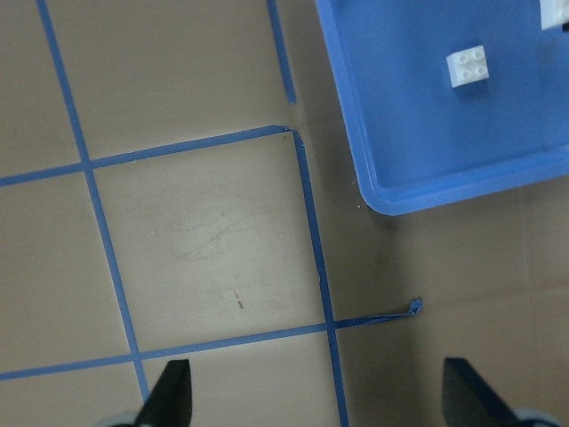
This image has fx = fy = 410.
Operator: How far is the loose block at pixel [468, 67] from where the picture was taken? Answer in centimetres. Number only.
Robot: 43.5
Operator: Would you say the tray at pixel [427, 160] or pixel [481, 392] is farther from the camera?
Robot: tray at pixel [427, 160]
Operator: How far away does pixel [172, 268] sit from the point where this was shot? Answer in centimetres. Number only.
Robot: 49.1
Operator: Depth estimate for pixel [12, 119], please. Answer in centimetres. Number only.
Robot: 46.4
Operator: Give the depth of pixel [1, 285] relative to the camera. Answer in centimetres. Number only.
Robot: 49.7
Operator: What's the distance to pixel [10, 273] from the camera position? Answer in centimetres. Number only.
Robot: 49.4
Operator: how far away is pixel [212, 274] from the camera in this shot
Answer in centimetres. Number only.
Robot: 49.1
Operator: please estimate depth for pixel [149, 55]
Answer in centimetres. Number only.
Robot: 45.1
